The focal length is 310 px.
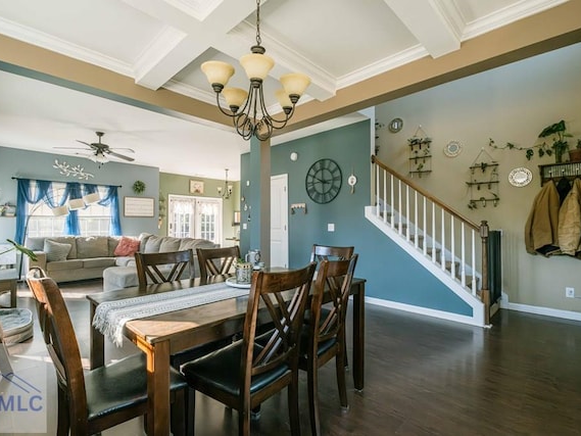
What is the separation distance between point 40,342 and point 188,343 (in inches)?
107

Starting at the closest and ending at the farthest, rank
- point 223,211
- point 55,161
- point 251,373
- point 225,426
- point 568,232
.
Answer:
point 251,373 < point 225,426 < point 568,232 < point 55,161 < point 223,211

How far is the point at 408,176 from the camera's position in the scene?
5288 millimetres

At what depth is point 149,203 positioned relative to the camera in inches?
313

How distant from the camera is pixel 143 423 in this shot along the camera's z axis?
1.80 m

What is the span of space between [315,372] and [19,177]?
732 cm

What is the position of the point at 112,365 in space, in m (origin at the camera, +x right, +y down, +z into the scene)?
(-0.91, 0.75, 1.53)

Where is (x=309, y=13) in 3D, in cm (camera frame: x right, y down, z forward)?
(14, -150, 225)

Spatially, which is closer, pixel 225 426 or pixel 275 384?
pixel 275 384

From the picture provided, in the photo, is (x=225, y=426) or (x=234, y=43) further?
(x=234, y=43)

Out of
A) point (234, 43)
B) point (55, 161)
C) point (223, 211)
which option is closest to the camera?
point (234, 43)

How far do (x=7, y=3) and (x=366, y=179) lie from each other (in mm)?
4142

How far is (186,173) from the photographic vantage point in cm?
924

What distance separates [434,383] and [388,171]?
2.85m

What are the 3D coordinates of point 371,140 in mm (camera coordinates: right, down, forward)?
(1205, -1166, 4640)

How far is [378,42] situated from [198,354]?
9.22 feet

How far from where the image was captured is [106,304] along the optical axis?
1609mm

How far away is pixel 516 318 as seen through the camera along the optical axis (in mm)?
3913

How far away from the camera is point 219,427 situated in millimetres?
1793

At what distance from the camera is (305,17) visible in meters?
2.30

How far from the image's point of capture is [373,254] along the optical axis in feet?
14.9

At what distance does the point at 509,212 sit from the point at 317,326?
4015 mm
